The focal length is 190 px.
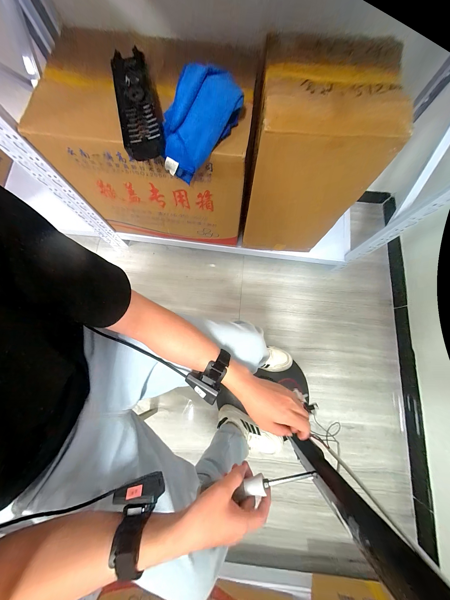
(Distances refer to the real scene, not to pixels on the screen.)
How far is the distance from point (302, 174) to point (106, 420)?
728 mm

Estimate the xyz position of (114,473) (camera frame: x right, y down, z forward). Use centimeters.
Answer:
(-20.3, 31.8, 35.4)

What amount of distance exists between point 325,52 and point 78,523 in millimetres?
942

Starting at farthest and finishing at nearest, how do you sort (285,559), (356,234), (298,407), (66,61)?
(356,234)
(285,559)
(66,61)
(298,407)

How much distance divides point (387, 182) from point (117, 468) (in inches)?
61.05

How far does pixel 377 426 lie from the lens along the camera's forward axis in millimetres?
905

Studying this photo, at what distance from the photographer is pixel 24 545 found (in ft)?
0.806

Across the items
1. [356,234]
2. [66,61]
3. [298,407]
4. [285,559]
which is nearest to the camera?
[298,407]

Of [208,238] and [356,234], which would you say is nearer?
[208,238]

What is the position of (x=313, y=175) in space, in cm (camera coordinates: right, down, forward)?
(23.7, -33.2, 51.6)

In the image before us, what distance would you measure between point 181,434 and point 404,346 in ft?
3.898

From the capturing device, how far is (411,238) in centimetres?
89.1

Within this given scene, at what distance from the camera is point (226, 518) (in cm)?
25.5

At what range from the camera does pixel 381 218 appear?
1077 mm

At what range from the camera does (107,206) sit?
0.748m

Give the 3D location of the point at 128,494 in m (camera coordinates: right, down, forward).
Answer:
(-0.141, 0.286, 0.284)

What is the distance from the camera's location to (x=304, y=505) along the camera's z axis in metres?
0.838

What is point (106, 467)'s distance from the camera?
0.353 metres

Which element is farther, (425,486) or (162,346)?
(425,486)

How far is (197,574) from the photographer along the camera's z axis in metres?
0.335

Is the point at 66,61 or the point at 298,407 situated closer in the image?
the point at 298,407

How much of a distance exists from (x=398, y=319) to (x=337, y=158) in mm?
968

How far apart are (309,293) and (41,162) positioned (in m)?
1.160
